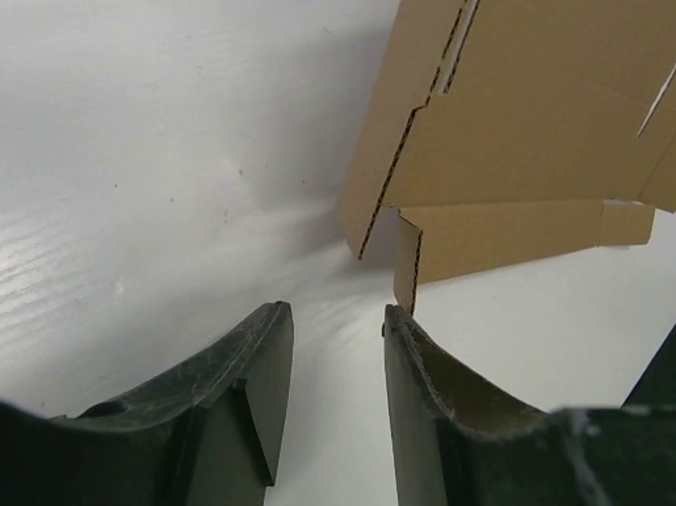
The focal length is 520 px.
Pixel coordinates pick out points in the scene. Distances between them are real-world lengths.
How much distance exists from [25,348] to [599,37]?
235mm

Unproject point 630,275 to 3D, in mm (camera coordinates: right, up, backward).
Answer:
(189, -15, -324)

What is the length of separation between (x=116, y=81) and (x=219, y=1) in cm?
5.6

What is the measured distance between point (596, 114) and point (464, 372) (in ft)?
0.64

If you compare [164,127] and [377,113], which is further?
[164,127]

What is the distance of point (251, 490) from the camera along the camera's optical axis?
4.24 inches

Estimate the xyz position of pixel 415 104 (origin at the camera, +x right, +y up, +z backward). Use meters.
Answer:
(0.020, 0.038, -0.132)

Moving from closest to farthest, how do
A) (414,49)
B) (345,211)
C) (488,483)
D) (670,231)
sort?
(488,483)
(414,49)
(345,211)
(670,231)

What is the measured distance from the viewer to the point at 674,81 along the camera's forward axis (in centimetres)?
26.4

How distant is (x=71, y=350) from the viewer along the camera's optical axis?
0.15 metres

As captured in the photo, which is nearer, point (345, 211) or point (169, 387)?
point (169, 387)

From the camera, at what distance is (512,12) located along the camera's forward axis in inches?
6.80

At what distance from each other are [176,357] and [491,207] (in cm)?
14.5

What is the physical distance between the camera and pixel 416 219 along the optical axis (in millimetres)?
195

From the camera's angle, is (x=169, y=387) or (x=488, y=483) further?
(x=169, y=387)

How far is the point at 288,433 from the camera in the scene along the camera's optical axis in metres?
0.18

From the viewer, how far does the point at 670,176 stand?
1.017 ft

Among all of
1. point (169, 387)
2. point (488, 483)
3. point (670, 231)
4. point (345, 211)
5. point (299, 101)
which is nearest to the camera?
point (488, 483)

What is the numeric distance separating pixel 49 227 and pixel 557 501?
15.5cm

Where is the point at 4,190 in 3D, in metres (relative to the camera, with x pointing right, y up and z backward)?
(-0.095, 0.018, -0.148)

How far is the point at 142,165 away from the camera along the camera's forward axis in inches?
6.69

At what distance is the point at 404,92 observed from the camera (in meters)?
0.14
